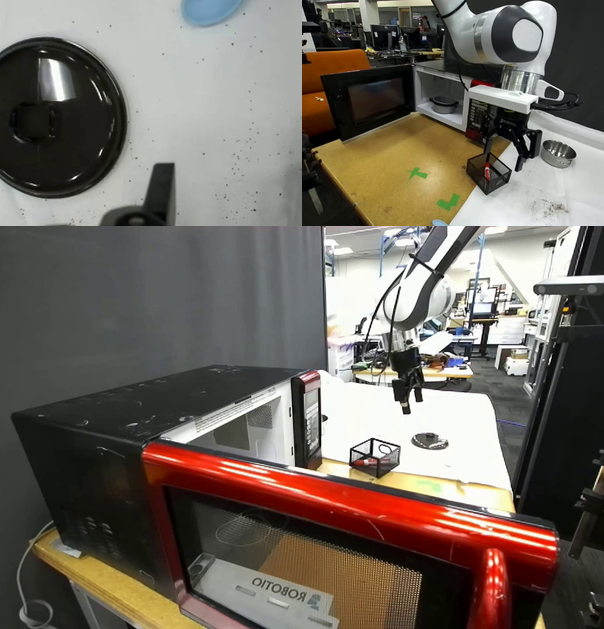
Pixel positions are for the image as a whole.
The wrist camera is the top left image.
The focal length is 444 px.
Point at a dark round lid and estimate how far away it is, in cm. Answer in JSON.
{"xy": [81, 147], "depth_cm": 33.2}
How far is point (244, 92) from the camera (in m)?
0.322
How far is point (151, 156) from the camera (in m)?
0.337
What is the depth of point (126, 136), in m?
0.337
